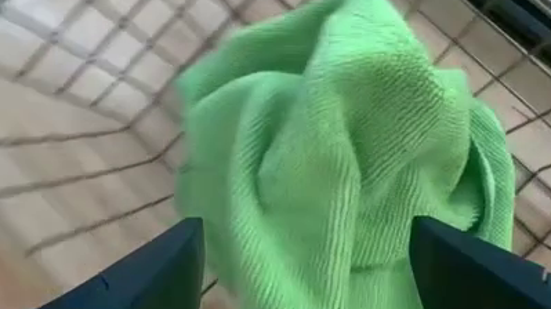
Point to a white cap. Not in view
Give a pixel on the towel, and its distance along the optical axis in m. (345, 173), 0.158 meters
